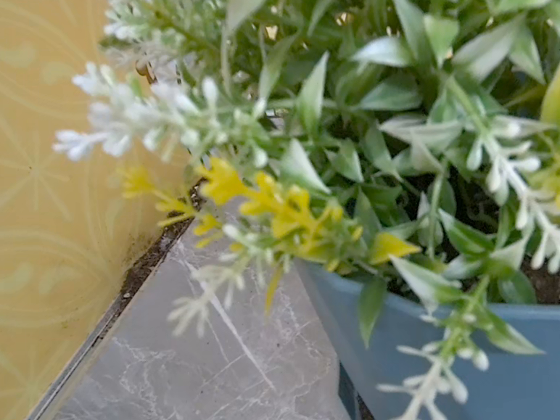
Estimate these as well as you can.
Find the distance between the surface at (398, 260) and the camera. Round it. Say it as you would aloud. Nine centimetres.
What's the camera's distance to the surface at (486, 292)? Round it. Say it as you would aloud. Nine centimetres.
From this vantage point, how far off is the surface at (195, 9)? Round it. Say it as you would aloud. Nine centimetres.
